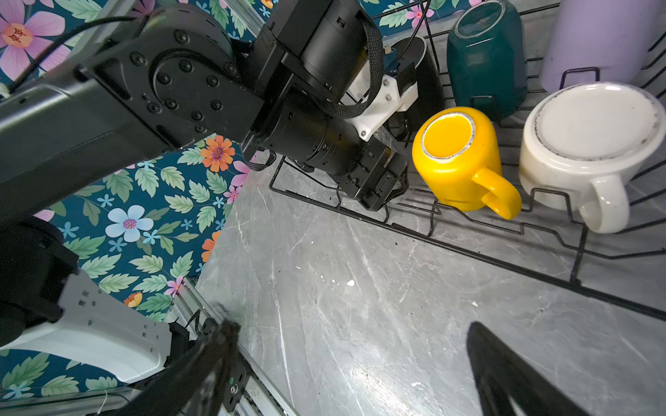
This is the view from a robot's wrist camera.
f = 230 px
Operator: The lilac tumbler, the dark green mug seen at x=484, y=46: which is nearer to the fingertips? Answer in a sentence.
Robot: It would be the dark green mug.
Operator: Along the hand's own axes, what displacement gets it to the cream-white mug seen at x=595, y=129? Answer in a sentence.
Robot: It's 0.194 m right, 0.053 m up and 0.122 m forward in the gripper's frame.
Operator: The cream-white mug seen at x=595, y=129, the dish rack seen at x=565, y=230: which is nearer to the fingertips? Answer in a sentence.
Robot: It would be the cream-white mug.
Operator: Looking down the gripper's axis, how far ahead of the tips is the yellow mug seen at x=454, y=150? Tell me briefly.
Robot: Something like 0.155 m.
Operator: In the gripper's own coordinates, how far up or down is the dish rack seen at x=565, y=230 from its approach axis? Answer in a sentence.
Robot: The up/down offset of the dish rack seen at x=565, y=230 from the tool axis, in the end effector's frame, is 0.053 m down.
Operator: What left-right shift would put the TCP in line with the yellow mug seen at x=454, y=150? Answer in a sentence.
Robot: That's 0.103 m right.
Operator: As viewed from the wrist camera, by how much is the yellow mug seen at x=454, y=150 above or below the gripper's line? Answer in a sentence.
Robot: That's 0.027 m up, gripper frame.
